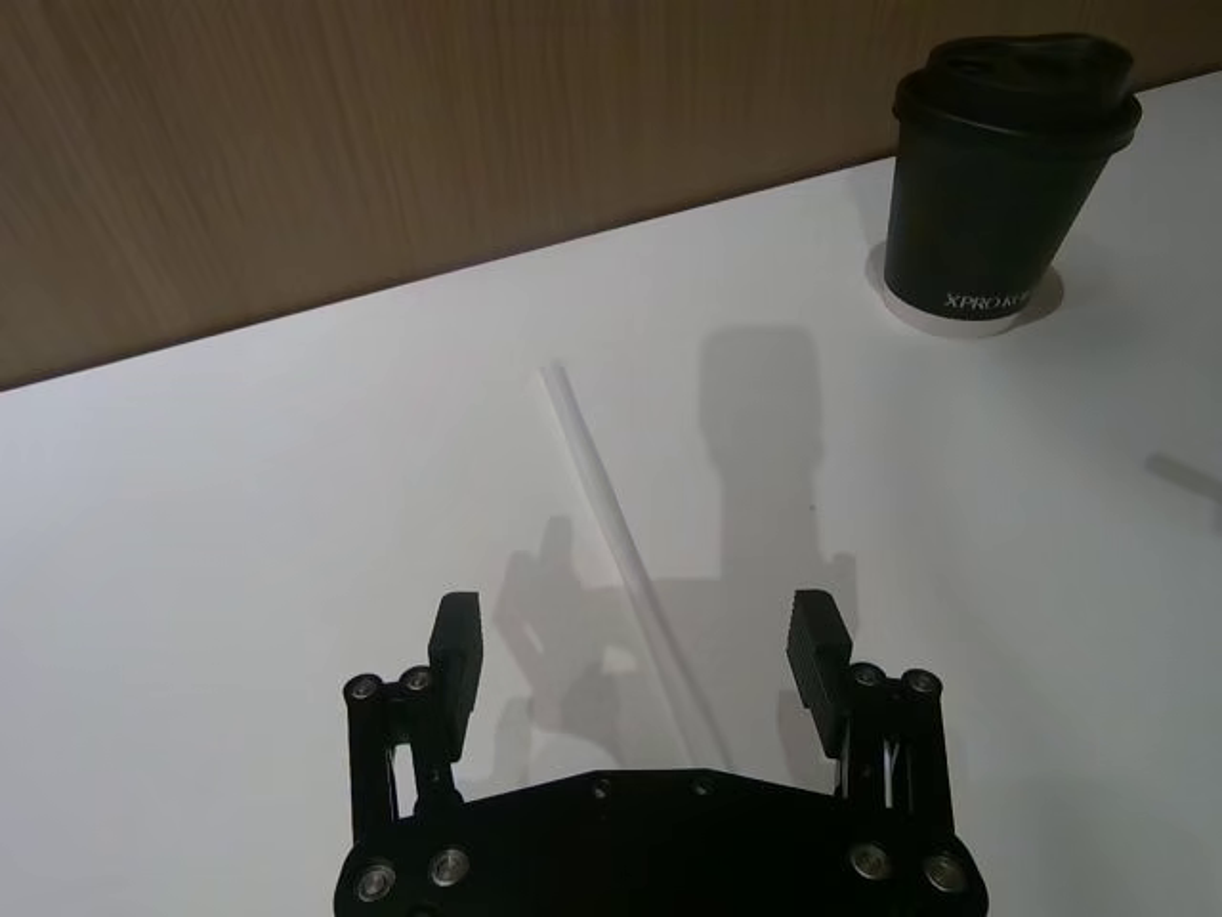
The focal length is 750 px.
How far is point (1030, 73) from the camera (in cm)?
27.6
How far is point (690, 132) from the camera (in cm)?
41.5
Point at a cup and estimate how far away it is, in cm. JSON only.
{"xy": [1003, 191], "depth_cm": 27.9}
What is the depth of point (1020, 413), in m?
0.302
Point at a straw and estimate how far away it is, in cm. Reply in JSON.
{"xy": [602, 488], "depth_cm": 28.4}
